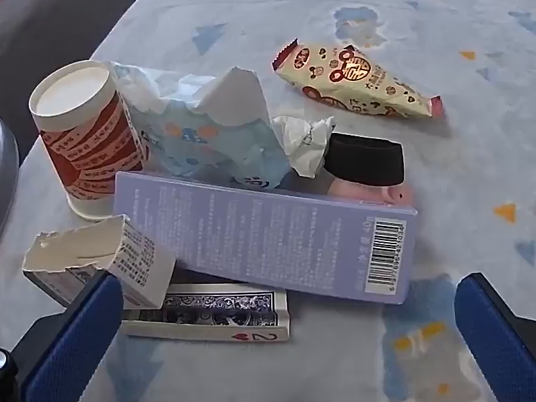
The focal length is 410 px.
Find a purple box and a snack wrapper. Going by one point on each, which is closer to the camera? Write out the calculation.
Purple box: pixel (321, 245), depth ≈ 18.2 cm
Snack wrapper: pixel (340, 77), depth ≈ 29.1 cm
Depths: 18.2 < 29.1
Closer: purple box
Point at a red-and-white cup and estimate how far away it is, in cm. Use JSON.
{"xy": [77, 111], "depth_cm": 19.7}
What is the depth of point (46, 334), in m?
0.072
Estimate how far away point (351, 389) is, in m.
0.170
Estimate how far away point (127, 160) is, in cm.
23.4
